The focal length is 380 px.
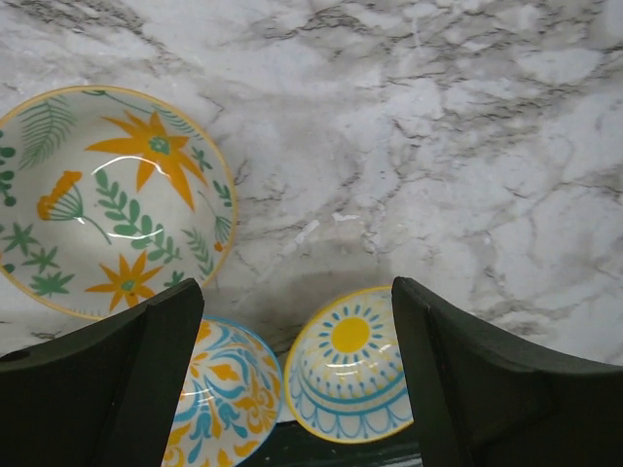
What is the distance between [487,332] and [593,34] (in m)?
0.316

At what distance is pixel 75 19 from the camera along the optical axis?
8.27 inches

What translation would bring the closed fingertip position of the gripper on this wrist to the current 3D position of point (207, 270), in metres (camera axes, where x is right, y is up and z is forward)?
(-0.053, 0.000, 0.066)

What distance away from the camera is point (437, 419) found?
9.7cm

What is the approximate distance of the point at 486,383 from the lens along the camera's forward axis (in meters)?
0.070

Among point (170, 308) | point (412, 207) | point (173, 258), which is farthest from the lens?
point (412, 207)

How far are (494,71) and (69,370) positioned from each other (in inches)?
12.20

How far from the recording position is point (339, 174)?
27.1 centimetres

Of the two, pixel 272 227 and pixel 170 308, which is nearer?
pixel 170 308

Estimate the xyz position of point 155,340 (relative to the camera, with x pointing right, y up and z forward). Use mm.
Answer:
(-44, -28, 104)

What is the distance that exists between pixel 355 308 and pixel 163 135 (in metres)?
0.183

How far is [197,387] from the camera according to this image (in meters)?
0.279

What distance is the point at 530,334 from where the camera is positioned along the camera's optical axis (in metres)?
0.360

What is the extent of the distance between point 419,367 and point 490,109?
9.49 inches

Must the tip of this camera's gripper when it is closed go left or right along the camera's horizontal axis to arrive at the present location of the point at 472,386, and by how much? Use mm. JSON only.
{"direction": "right", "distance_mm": 39}

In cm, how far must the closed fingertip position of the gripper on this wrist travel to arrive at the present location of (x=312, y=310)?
15.3

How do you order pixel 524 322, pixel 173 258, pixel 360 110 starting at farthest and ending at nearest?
pixel 524 322
pixel 360 110
pixel 173 258

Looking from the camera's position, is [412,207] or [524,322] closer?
[412,207]

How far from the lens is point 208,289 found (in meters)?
0.272

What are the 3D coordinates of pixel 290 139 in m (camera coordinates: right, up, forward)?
(-0.016, 0.067, 0.256)

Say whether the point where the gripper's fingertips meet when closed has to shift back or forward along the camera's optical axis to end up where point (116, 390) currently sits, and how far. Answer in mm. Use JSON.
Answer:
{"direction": "back", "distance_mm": 65}

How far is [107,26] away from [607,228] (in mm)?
424

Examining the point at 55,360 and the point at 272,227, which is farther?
the point at 272,227

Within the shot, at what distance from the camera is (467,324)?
0.313 feet

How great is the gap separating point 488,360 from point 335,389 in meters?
0.249

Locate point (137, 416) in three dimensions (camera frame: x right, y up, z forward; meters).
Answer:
(-0.044, -0.044, 0.094)

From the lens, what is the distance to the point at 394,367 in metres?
0.309
